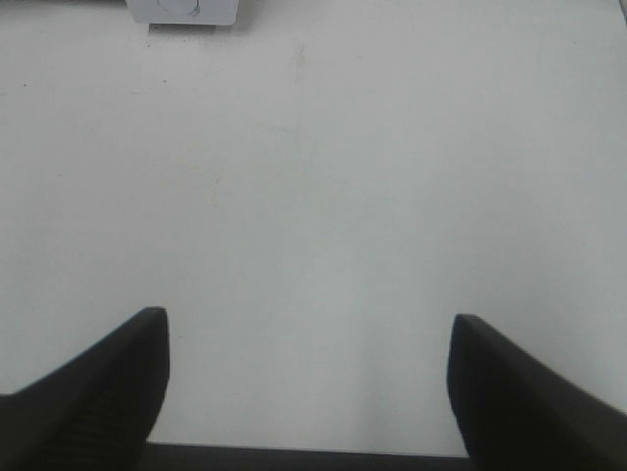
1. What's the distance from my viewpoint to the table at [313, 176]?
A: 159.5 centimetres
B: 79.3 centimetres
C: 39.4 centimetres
C
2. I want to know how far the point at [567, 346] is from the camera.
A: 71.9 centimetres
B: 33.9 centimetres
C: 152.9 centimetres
B
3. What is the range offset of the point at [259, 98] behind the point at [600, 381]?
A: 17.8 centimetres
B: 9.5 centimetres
B
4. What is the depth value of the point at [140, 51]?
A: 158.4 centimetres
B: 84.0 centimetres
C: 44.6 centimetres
C
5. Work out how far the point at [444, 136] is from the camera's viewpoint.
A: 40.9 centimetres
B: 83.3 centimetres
A
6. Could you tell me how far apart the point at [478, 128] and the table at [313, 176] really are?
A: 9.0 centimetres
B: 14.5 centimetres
B
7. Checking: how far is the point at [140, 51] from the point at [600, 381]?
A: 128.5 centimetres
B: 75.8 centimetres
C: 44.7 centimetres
C
